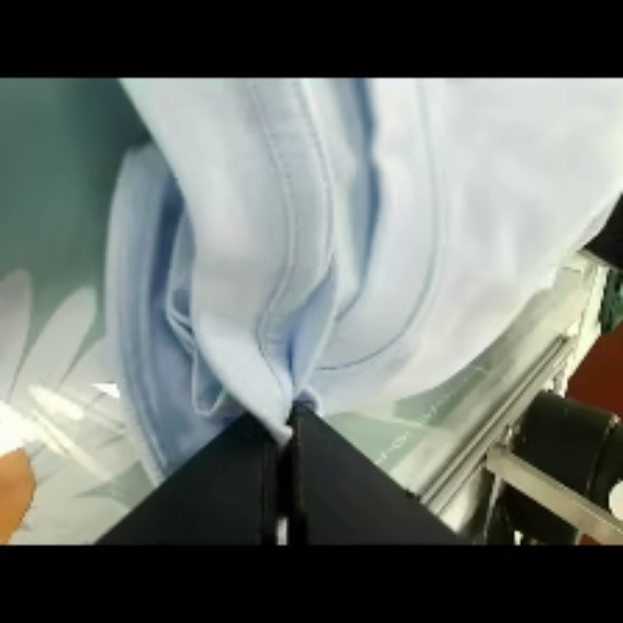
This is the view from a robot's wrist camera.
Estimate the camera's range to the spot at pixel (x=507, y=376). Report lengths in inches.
23.1 inches
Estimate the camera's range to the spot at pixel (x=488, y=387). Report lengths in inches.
21.5 inches
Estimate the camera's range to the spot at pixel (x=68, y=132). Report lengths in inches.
6.2 inches
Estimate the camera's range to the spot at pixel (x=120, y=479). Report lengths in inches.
8.3 inches
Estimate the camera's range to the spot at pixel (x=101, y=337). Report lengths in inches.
7.4 inches
